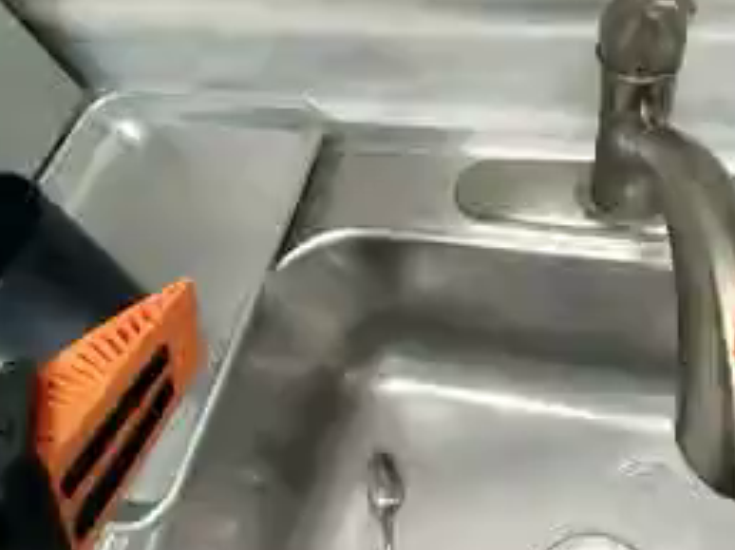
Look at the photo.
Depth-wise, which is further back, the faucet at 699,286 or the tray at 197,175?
the tray

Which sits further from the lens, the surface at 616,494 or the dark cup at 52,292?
The surface at 616,494 is more distant.

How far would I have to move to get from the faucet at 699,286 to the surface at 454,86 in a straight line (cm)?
It's about 33.1 cm.

